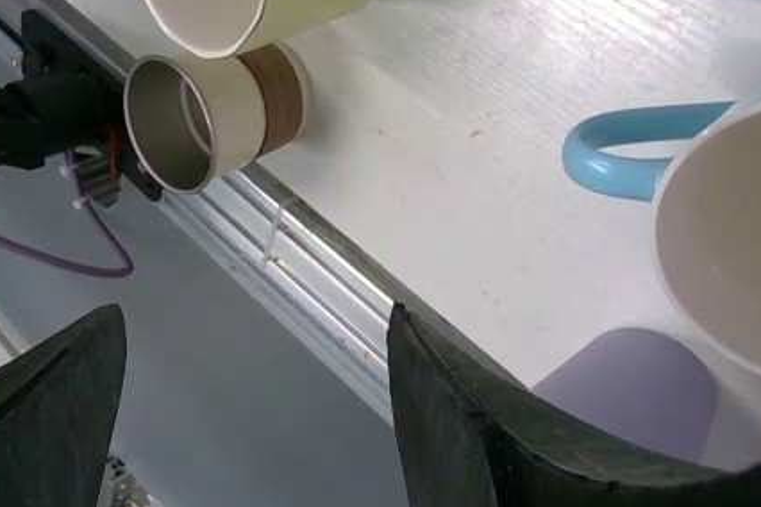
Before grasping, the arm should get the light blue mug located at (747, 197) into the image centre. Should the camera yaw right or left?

right

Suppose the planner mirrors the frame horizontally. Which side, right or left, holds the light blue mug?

left

